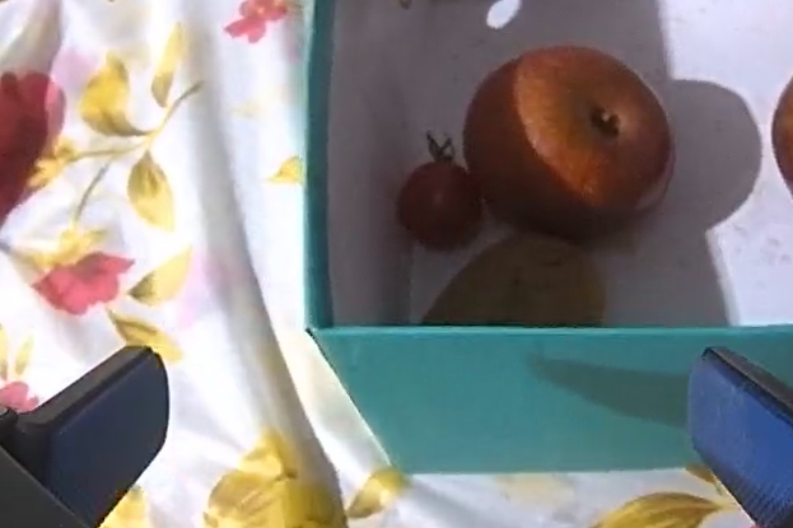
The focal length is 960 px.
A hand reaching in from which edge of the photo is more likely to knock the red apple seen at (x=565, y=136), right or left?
Right.
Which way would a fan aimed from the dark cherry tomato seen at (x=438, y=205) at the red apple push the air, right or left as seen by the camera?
Right.
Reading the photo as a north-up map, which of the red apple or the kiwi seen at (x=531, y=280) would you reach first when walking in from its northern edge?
The red apple.
